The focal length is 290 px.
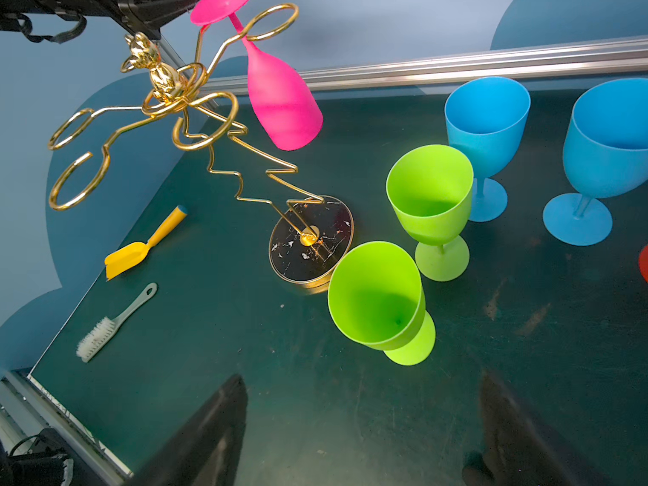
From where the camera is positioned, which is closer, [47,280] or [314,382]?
[314,382]

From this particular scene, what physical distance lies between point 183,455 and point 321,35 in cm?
65.1

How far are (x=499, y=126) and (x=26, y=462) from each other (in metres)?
0.776

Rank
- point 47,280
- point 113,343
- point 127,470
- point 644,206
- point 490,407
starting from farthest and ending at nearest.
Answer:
1. point 47,280
2. point 113,343
3. point 127,470
4. point 644,206
5. point 490,407

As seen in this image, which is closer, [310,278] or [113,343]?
[310,278]

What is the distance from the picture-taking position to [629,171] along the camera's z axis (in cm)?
21.8

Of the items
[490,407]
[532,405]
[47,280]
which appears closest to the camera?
[490,407]

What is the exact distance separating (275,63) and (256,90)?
0.039 meters

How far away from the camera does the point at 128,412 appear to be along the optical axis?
20.31 inches

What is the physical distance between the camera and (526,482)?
2.89 inches

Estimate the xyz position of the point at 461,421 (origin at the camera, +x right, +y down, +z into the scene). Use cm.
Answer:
(15.3, 18.2, 31.2)

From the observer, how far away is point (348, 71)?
0.562m

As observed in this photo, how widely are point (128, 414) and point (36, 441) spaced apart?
0.509 ft

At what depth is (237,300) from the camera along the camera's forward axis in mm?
522

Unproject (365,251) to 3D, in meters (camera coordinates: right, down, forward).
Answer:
(0.041, 0.007, 0.269)

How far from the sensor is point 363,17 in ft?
1.601

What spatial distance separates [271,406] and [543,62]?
612mm

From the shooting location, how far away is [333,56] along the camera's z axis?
1.907ft

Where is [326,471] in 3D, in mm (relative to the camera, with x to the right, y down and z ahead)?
(6, 246, 352)

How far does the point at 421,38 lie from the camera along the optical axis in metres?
0.477

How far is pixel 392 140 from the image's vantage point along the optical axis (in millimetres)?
535

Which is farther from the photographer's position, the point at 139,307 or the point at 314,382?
the point at 139,307

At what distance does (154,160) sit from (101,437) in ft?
1.969
